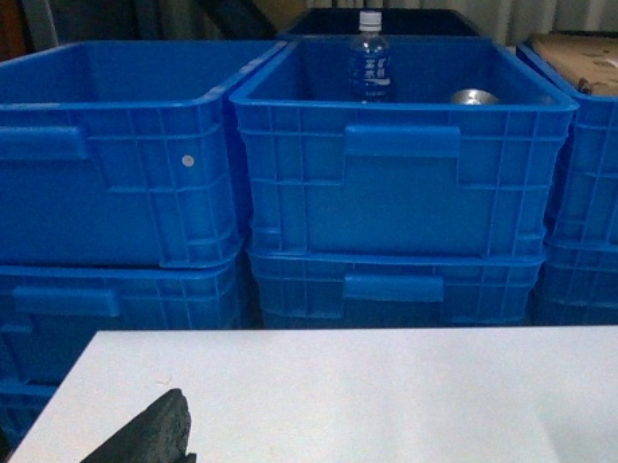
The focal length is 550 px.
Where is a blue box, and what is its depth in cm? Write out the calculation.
Position in the image: (419, 173)
Edges: (247, 147), (558, 147)
Apparent size = 558 - 247 = 311 px
True size ≈ 28.8 cm
Depth = focal length × true size / apparent size = 550 × 28.8 / 311 = 50.9 cm
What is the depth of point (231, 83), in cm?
51.5
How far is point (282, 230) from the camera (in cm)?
55.3
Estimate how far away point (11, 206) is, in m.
0.50
